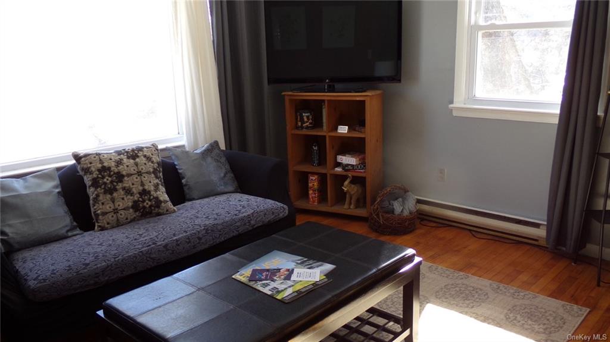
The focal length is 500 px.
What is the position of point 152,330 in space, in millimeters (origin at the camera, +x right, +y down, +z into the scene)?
(-502, 528, 1657)

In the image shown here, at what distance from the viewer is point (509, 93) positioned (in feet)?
11.3

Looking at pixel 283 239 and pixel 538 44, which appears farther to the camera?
pixel 538 44

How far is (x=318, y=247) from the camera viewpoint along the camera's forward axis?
2.26 meters

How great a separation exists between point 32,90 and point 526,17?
3.14m

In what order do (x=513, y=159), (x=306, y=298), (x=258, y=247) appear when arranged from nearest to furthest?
(x=306, y=298), (x=258, y=247), (x=513, y=159)

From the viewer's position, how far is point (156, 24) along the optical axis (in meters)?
3.56

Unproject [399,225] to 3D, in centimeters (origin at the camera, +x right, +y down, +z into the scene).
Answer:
(67, 38, 356)

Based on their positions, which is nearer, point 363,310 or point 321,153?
point 363,310

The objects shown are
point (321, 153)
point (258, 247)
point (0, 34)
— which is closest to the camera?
point (258, 247)

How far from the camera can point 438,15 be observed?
3.58 metres

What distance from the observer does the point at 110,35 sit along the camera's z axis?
3.35 metres

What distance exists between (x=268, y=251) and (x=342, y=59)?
2.02m

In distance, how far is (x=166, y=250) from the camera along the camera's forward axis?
249 centimetres

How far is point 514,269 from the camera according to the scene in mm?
3014

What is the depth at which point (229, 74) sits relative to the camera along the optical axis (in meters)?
3.87

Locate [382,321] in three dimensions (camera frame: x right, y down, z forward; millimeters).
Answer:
(378, 733, 2443)

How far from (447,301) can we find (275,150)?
2.18 m

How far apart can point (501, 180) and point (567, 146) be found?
603mm

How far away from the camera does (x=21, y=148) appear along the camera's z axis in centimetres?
304

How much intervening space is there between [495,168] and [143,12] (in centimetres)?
268

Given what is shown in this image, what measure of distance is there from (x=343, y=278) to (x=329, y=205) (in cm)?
209
